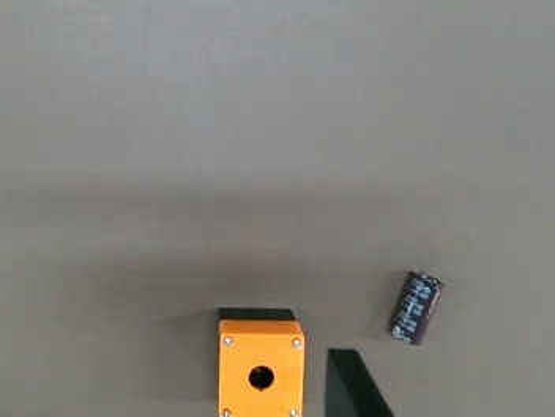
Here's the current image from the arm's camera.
The axial distance from the jaws to the cube seen at column 260, row 368 is 35.6 cm.
The horizontal offset in the image from the tool tip to the cube seen at column 260, row 368 is 7.4 cm right.
To line the gripper up with the cube seen at column 260, row 368 in its own frame, it must move 18.4 cm down.
